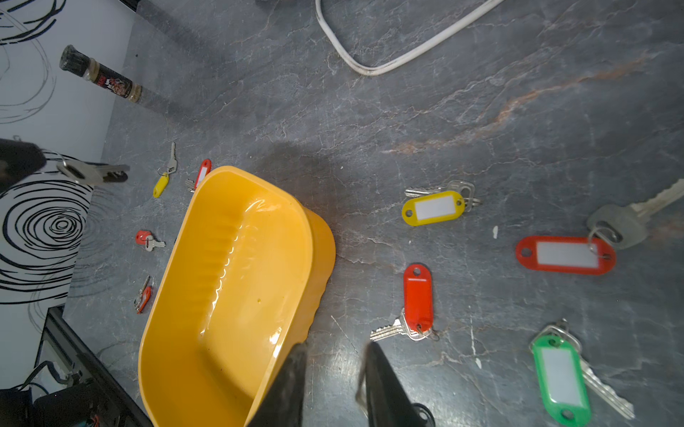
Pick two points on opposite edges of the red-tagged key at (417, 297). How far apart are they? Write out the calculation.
True size ≈ 2.2 cm
Opposite edges: (404, 298), (432, 297)
Apparent size = √((432 - 404)² + (298 - 297)²) = 28 px
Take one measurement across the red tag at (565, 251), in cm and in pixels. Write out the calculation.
True size ≈ 2.2 cm
Opposite edges: (565, 272), (566, 237)
Apparent size = √((566 - 565)² + (272 - 237)²) = 35 px
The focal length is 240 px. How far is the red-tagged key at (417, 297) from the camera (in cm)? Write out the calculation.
Distance from the camera = focal length · true size / apparent size = 240 · 2.2 / 28 = 18.9 cm
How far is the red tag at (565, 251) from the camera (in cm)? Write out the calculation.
Distance from the camera = focal length · true size / apparent size = 240 · 2.2 / 35 = 15.1 cm
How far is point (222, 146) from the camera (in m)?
0.346
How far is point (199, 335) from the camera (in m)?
0.302
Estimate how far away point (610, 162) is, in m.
0.155
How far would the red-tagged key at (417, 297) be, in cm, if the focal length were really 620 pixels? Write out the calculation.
Distance from the camera = focal length · true size / apparent size = 620 · 2.2 / 28 = 48.7 cm
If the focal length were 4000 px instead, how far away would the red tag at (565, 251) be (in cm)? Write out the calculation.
Distance from the camera = focal length · true size / apparent size = 4000 · 2.2 / 35 = 251.4 cm
